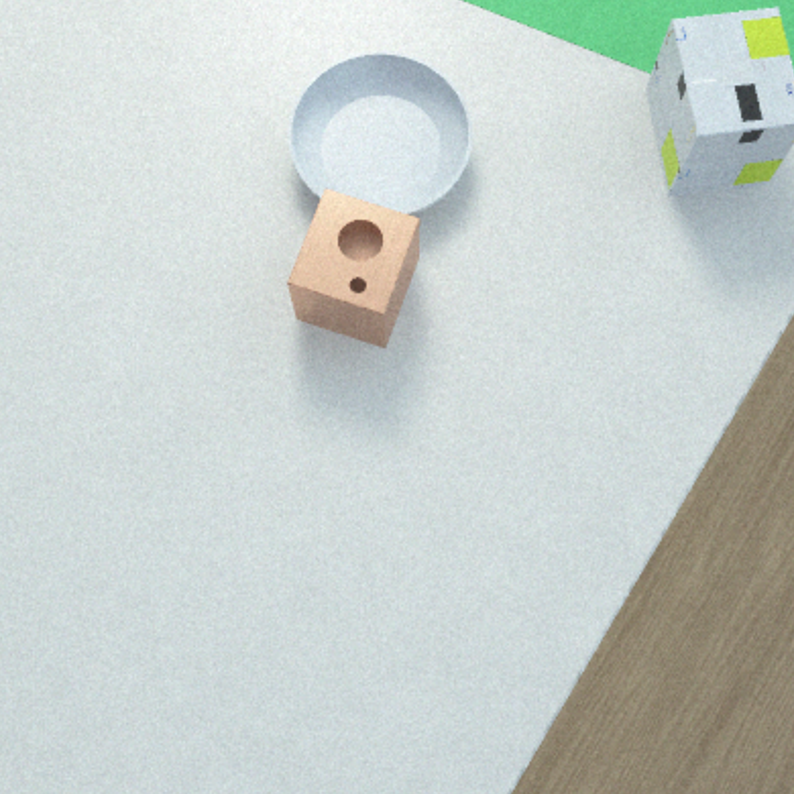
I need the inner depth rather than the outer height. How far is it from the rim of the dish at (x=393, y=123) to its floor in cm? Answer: 1.9cm
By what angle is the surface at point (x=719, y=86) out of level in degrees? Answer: 0 degrees
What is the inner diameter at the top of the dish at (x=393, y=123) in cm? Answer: 10.6cm
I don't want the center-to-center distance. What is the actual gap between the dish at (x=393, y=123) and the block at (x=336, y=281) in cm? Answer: 0.5cm
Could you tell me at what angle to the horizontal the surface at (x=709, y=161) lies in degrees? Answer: 90 degrees
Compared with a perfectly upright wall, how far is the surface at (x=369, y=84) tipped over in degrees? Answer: 57 degrees
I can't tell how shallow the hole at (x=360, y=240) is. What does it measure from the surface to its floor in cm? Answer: 1.3cm
